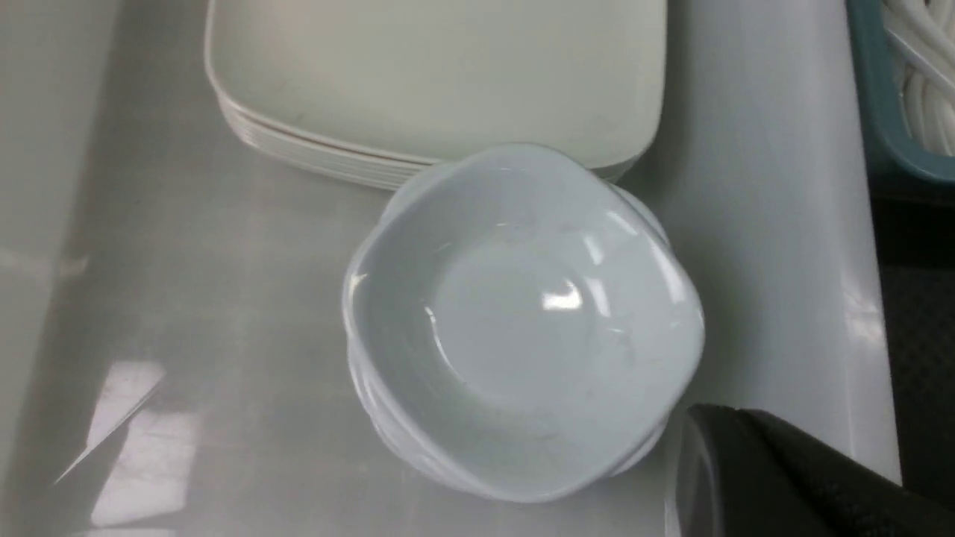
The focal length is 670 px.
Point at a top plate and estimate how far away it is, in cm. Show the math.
Pixel: (415, 80)
Endpoints: (213, 83), (662, 83)
Apparent span = 662 − 213 = 449 px
True span ≈ 22.9 cm
Depth = focal length × true span ÷ apparent span = 670 × 22.9 ÷ 449 = 34.2 cm
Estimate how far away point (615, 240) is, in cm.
27.8
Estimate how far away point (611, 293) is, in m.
0.283
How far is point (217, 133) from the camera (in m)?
0.401
